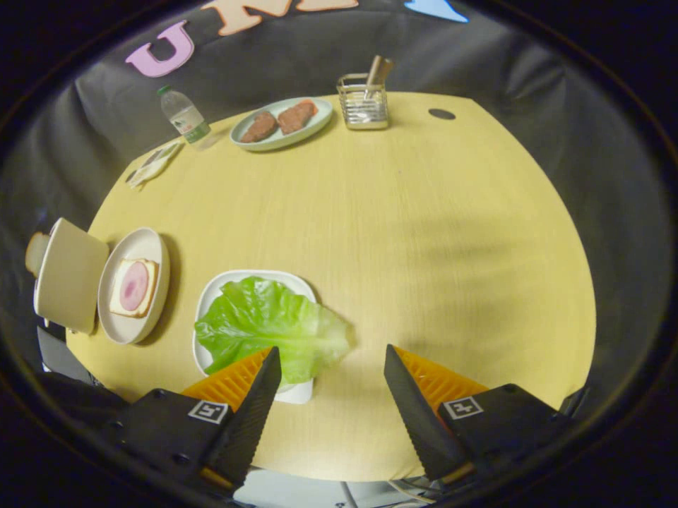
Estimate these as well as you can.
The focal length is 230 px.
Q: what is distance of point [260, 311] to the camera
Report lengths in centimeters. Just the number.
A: 20.3
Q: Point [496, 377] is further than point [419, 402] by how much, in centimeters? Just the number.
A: 8.9
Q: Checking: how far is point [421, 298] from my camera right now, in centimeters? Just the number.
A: 21.7
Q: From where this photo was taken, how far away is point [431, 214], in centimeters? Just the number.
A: 26.3
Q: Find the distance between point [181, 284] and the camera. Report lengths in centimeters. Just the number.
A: 25.7
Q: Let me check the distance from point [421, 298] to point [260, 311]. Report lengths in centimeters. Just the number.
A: 15.7
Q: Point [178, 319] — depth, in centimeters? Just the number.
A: 23.4
